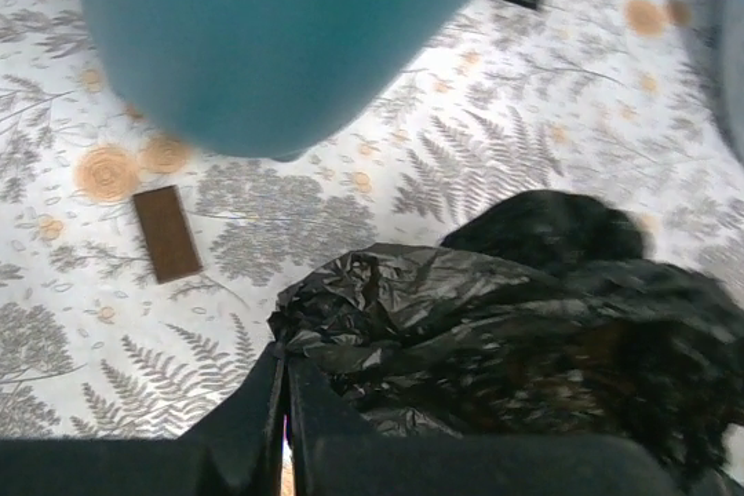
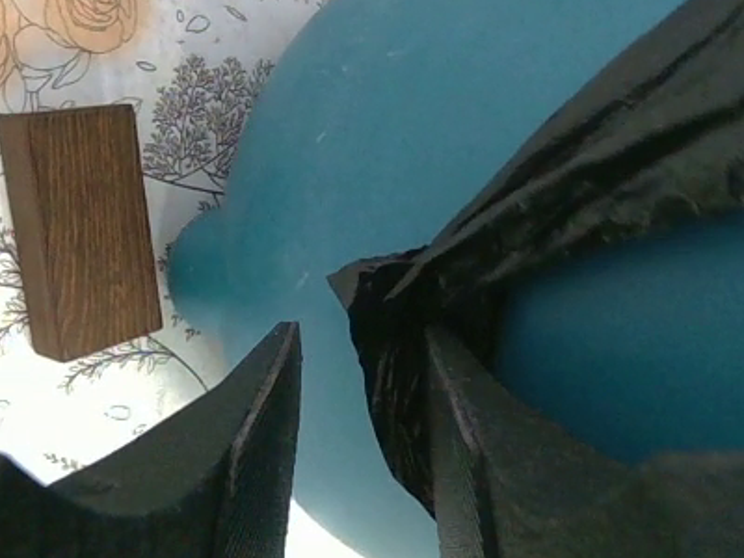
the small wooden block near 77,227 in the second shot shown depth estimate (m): 0.192
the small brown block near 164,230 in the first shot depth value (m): 0.384
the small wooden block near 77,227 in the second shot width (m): 0.032
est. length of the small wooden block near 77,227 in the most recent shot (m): 0.060
